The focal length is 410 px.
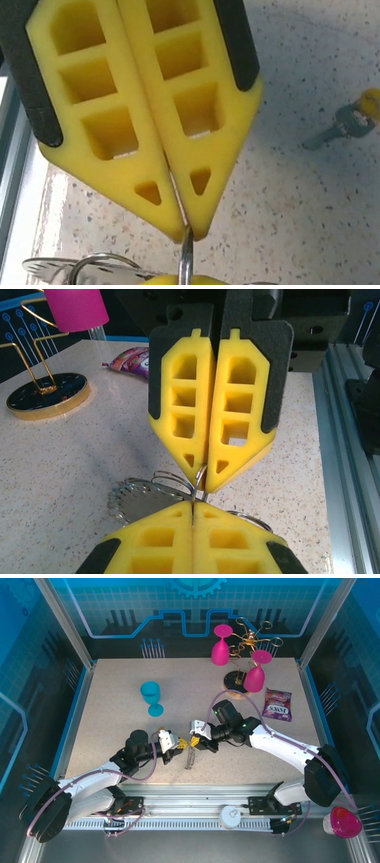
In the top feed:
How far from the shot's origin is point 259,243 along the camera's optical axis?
0.252 meters

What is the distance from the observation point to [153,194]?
9.4 centimetres

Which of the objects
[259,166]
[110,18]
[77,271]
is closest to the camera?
[110,18]

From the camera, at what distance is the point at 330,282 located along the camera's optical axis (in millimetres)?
240

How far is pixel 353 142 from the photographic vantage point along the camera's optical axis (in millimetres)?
283

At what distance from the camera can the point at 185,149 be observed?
0.092 meters

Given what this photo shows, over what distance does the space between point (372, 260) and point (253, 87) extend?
197 millimetres

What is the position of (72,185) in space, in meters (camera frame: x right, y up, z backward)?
(-0.079, -0.029, -0.272)

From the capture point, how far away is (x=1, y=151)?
0.290m

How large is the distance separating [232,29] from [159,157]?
0.107ft

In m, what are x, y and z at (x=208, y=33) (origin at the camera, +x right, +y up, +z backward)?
(0.004, 0.024, -0.091)

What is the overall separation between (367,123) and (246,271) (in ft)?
0.442

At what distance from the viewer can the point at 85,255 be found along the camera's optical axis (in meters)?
0.250

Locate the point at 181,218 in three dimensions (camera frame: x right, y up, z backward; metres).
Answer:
(-0.002, -0.017, -0.093)

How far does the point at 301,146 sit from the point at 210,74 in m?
0.205

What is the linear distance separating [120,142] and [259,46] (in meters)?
0.246

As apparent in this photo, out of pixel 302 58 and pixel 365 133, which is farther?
pixel 302 58

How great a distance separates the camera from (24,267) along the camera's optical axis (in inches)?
9.78

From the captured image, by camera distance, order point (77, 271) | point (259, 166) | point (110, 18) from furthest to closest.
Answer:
point (259, 166)
point (77, 271)
point (110, 18)

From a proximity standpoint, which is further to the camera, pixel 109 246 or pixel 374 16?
pixel 374 16

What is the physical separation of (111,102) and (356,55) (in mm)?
277

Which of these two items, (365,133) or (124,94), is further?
(365,133)

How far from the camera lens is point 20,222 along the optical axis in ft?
0.866
